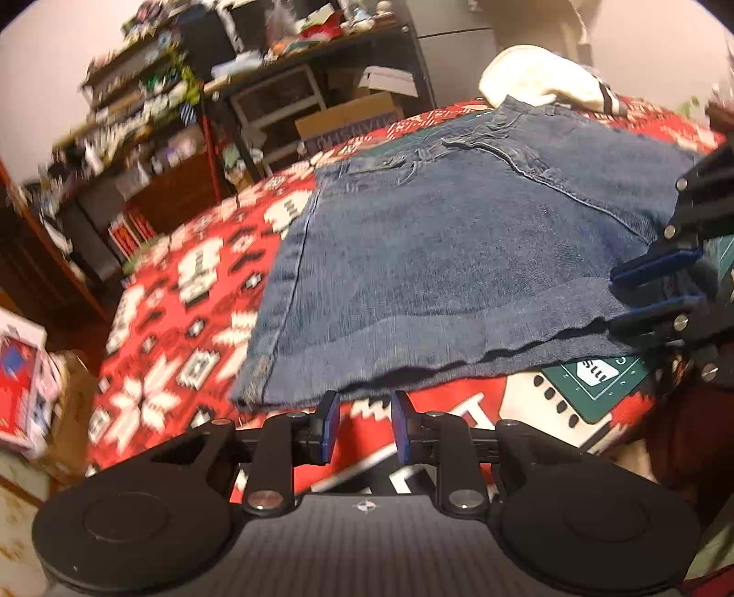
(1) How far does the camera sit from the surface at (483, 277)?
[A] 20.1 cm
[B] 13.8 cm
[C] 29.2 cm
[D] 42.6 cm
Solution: A
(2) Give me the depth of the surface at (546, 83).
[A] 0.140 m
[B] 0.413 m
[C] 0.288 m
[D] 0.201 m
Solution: B
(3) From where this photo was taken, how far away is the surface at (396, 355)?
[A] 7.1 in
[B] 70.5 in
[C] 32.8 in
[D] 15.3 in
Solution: A
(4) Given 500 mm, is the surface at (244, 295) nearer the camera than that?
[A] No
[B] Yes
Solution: B
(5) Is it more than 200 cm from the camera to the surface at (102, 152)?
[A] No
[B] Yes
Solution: A
